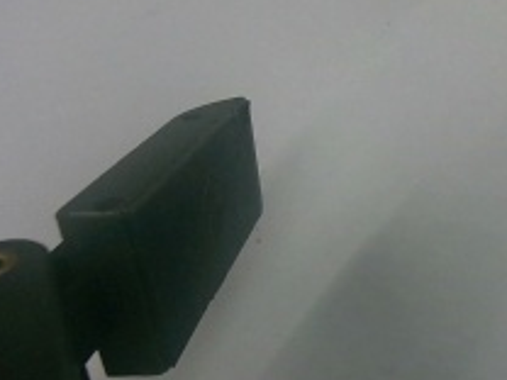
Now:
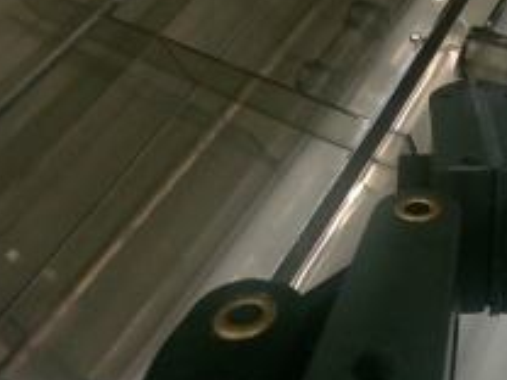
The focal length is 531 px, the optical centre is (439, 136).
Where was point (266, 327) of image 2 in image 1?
on the gripper
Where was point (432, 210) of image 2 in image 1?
on the gripper
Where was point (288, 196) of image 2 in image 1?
out of view
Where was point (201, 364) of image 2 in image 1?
on the gripper
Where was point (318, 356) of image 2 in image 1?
on the gripper
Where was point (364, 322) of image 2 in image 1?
on the gripper
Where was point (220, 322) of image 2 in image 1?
on the gripper
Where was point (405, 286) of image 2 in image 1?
on the gripper
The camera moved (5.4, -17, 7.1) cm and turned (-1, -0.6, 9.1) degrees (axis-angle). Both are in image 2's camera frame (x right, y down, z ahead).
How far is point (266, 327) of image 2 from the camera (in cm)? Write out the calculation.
In image 1: it moves with the camera, so can't triangulate
Estimated depth ≈ 5.8 cm
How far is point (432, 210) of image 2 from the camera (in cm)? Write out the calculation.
In image 1: it moves with the camera, so can't triangulate
Estimated depth ≈ 7.4 cm
